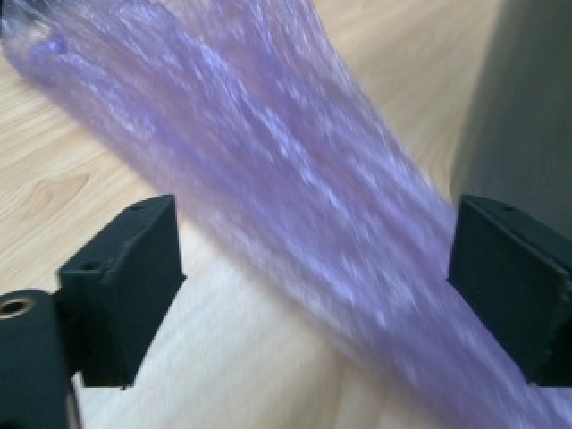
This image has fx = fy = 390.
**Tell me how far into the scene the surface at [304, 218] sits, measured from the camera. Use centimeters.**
18.9 cm

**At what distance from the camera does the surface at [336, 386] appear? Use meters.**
0.147 m

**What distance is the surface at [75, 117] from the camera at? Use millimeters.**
243 mm

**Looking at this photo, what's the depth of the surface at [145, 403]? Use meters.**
0.146 m

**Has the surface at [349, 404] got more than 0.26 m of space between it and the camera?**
No

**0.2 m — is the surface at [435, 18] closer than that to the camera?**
No

